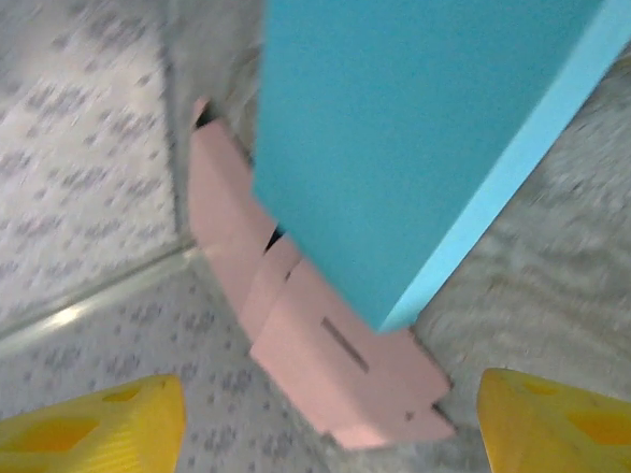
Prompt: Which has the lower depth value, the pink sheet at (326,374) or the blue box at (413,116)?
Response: blue box

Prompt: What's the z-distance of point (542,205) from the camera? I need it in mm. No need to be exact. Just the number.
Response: 160

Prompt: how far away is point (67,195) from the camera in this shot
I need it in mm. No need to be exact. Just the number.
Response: 492

